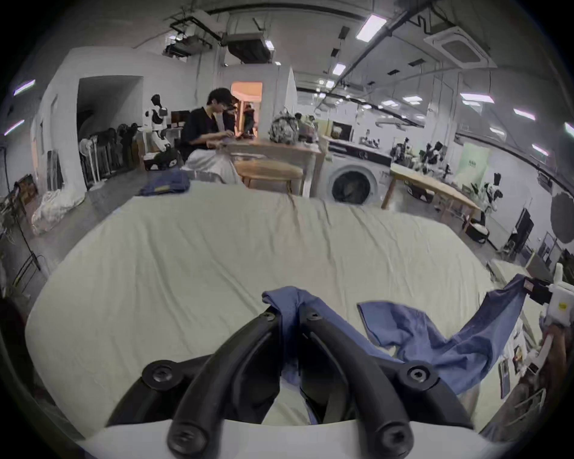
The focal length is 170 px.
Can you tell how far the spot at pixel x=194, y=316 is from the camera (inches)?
Around 11.8 inches

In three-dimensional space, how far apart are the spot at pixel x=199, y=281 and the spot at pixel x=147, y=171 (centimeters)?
Around 383.3 centimeters

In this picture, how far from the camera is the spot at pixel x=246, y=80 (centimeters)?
Around 440.6 centimeters

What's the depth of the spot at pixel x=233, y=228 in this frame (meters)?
Around 0.568 meters

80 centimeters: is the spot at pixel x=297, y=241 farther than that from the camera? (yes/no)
No

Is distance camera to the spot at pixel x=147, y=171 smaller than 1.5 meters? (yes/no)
No

